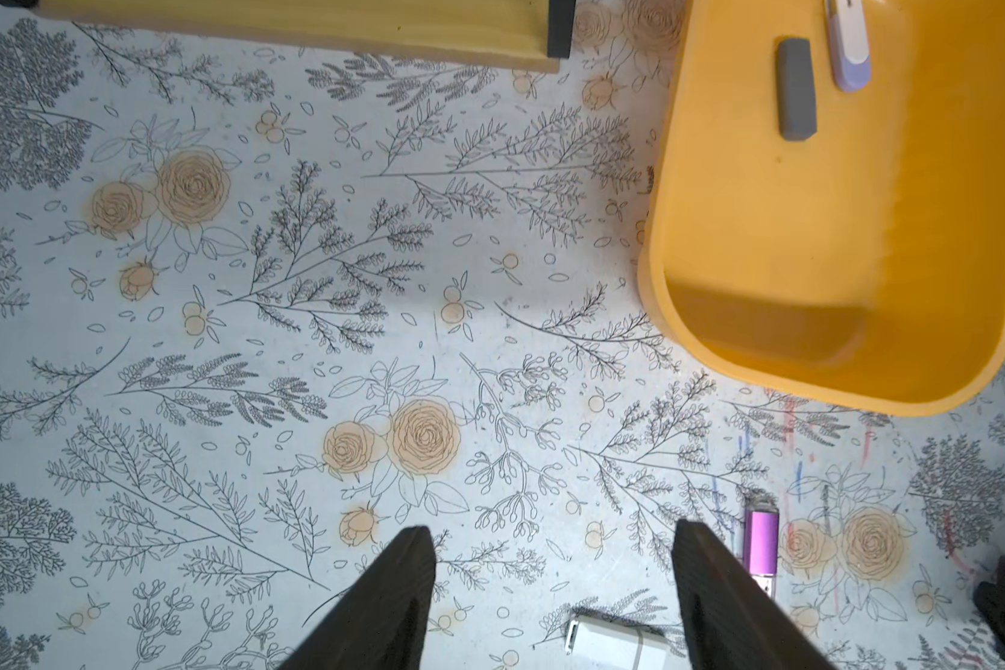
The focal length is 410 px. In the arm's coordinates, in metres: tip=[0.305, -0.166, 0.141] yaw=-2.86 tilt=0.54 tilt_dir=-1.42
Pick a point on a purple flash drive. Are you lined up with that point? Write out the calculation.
Purple flash drive: at (762, 520)
Spot straight below the gripper: (527, 425)
Offset right in the picture ≈ 0.128 m
Offset up in the picture ≈ -0.050 m
Picture right, in the arm's axes = (cos(yaw), sin(yaw)) = (cos(-2.86), sin(-2.86)) = (-0.961, -0.278)
Picture up, in the arm's axes = (-sin(yaw), cos(yaw)) = (0.278, -0.961)
Move = offset right × picture right + offset up × picture up = 0.128 × (-0.961, -0.278) + (-0.050) × (0.278, -0.961) = (-0.137, 0.012) m
Target = tip + move = (0.305, -0.166) + (-0.137, 0.012) = (0.168, -0.154) m
Length of the move = √((-0.137)² + 0.012²) = 0.138 m
Lined up (within 0.02 m)? 0.138 ≥ 0.02, so no
